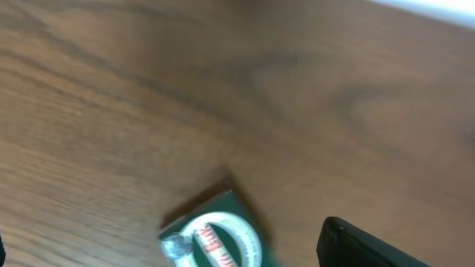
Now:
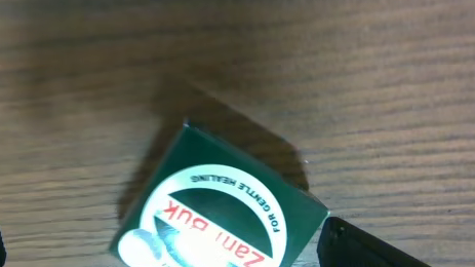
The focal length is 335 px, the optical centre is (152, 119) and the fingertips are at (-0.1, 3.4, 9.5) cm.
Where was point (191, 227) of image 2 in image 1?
[210, 244]
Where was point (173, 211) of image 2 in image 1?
[205, 231]
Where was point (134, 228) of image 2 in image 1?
[177, 231]
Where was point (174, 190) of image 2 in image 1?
[209, 221]
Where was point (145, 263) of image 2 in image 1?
[177, 254]
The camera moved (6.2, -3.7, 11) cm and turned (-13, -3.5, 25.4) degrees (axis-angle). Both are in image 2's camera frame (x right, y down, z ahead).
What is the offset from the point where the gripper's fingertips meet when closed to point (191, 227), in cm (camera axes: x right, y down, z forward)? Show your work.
Same point in image 1: (210, 244)
Lens distortion: small
With the camera's turn undone = (210, 244) rotated by (13, 3.5, -25.4) degrees = (258, 127)
Parallax in y = 127 − 227 = -100 px
Pixels from centre = 127 − 119 = 8 px
Depth = (focal length × move down − pixels from centre × move ahead) ÷ parallax = (335 × (-3.7) − 8 × 11) ÷ (-100) = (-1239.5 − 88) ÷ (-100) = -1327.5 ÷ (-100) = 13.3 cm
Right of the camera = (x − centre x) × depth ÷ focal length = (191 − 152) × 13.3 ÷ 335 = 1.5 cm
Down from the camera = (y − centre y) × depth ÷ focal length = (227 − 119) × 13.3 ÷ 335 = 4.3 cm
Offset = (right, down, depth) − fingertips = (1.5, 4.3, 13.3) − (-0.1, 3.4, 9.5) = (1.6, 0.9, 3.8) cm
Between the fingers? no
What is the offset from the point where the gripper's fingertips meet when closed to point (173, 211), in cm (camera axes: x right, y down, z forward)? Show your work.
Same point in image 1: (205, 231)
Lens distortion: small
With the camera's turn undone = (205, 231) rotated by (13, 3.5, -25.4) degrees = (249, 118)
Parallax in y = 118 − 211 = -93 px
Pixels from centre = 118 − 119 = -1 px
Depth = (focal length × move down − pixels from centre × move ahead) ÷ parallax = (335 × (-3.7) − (-1) × 11) ÷ (-93) = (-1239.5 − (-11)) ÷ (-93) = -1228.5 ÷ (-93) = 13.2 cm
Right of the camera = (x − centre x) × depth ÷ focal length = (173 − 152) × 13.2 ÷ 335 = 0.8 cm
Down from the camera = (y − centre y) × depth ÷ focal length = (211 − 119) × 13.2 ÷ 335 = 3.6 cm
Offset = (right, down, depth) − fingertips = (0.8, 3.6, 13.2) − (-0.1, 3.4, 9.5) = (0.9, 0.2, 3.7) cm
Between the fingers? no
